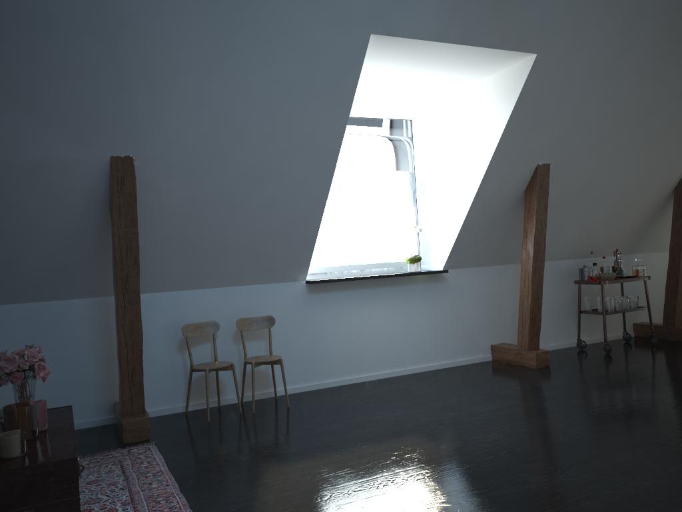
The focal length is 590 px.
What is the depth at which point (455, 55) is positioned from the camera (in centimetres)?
440

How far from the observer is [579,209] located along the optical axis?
596cm

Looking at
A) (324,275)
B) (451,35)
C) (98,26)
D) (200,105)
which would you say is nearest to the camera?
(98,26)

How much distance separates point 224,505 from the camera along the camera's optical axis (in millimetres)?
2807

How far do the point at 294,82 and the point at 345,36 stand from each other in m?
0.44

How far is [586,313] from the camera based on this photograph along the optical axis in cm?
618

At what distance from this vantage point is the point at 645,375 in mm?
4900

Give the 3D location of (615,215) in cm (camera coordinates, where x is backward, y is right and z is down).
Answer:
(-627, 291, -43)

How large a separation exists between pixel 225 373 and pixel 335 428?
1265 millimetres

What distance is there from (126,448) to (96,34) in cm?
250

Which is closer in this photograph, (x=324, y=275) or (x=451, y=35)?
(x=451, y=35)

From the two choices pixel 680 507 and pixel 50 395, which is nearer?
pixel 680 507

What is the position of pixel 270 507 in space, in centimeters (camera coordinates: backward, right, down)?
(-274, -33, 117)

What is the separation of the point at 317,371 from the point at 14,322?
2379 mm

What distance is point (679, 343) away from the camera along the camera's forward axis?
6286mm

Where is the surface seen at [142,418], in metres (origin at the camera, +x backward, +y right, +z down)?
(-3.94, -1.32, 1.08)

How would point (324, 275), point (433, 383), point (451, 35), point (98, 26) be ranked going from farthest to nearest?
point (324, 275)
point (433, 383)
point (451, 35)
point (98, 26)

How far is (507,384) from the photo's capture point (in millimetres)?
4899

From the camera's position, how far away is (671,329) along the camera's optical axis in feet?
21.2

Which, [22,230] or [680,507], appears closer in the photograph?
[680,507]

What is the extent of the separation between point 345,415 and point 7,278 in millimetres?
2518

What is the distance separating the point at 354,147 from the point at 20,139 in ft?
27.2

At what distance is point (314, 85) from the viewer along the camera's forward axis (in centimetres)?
396
